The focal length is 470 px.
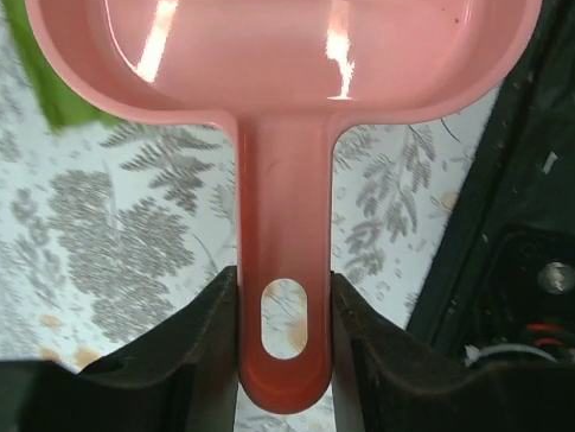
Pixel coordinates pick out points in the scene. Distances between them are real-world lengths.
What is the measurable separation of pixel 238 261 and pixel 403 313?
0.200 meters

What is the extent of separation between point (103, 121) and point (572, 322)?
11.95 inches

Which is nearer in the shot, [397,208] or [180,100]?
[180,100]

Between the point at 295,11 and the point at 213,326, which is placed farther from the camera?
the point at 295,11

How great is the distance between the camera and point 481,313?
28.5 centimetres

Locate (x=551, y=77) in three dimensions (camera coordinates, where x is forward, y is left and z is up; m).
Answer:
(0.221, -0.126, 0.066)

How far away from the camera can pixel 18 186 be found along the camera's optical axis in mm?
317

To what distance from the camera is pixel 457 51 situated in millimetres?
149

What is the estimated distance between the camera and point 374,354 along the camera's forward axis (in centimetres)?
8.0

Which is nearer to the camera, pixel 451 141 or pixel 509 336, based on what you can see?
pixel 451 141

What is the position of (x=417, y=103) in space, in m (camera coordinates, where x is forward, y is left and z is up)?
(0.139, -0.039, 0.033)

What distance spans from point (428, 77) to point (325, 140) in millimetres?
53

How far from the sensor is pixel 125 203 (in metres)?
0.304

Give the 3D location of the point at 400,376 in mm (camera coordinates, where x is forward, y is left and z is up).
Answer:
(34, -8, -12)

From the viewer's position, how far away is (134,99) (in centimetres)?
13.5

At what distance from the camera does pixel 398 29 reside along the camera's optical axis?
0.149m

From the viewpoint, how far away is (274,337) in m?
0.334

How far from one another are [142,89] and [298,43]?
0.052m

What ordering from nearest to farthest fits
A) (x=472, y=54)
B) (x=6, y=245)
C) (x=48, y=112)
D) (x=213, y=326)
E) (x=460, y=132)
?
(x=213, y=326)
(x=472, y=54)
(x=460, y=132)
(x=48, y=112)
(x=6, y=245)

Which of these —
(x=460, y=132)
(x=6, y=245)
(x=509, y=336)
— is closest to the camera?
(x=460, y=132)

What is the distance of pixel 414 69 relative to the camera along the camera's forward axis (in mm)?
151

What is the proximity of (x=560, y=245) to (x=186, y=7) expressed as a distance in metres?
0.227

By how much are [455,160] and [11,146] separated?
0.275 meters
